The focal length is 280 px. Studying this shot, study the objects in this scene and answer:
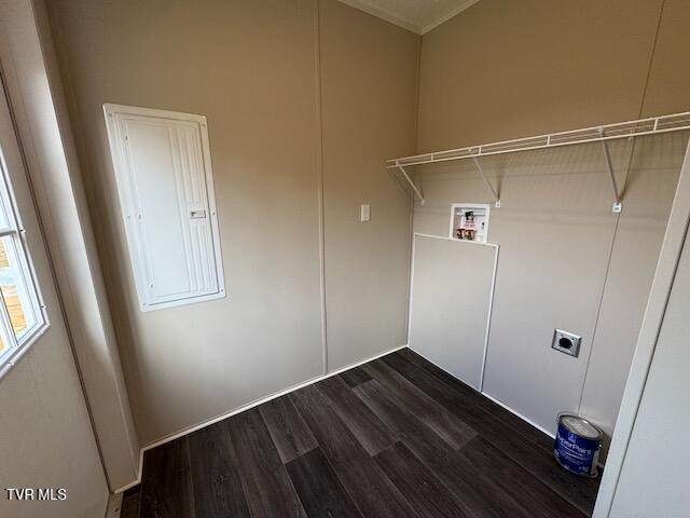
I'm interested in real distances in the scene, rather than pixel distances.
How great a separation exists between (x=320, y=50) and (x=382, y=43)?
504mm

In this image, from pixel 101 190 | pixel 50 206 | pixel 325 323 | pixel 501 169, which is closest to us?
pixel 50 206

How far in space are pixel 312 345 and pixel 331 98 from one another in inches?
67.6

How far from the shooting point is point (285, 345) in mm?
1967

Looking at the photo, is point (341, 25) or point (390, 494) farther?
point (341, 25)

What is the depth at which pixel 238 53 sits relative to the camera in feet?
4.87

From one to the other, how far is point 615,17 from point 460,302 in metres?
1.65

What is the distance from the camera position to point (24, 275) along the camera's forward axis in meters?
0.92

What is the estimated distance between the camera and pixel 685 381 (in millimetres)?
751

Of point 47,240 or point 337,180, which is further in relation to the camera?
point 337,180

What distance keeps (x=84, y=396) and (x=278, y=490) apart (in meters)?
0.98

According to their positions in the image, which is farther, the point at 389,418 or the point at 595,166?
the point at 389,418

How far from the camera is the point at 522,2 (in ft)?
4.92

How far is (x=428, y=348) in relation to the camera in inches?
95.1

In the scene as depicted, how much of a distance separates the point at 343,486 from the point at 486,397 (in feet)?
3.84

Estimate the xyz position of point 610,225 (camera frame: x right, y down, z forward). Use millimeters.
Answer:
(1240, -158, 1307)

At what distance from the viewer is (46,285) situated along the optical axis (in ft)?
3.33

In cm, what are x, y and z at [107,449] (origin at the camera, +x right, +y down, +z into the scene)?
(-110, 88, 129)

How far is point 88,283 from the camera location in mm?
1142

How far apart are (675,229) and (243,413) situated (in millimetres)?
2205

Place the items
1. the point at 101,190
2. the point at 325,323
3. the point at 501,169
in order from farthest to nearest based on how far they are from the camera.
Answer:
the point at 325,323 > the point at 501,169 > the point at 101,190

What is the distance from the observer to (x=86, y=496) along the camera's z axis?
1093 millimetres

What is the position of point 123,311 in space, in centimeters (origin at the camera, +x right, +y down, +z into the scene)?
(-112, 26, 142)
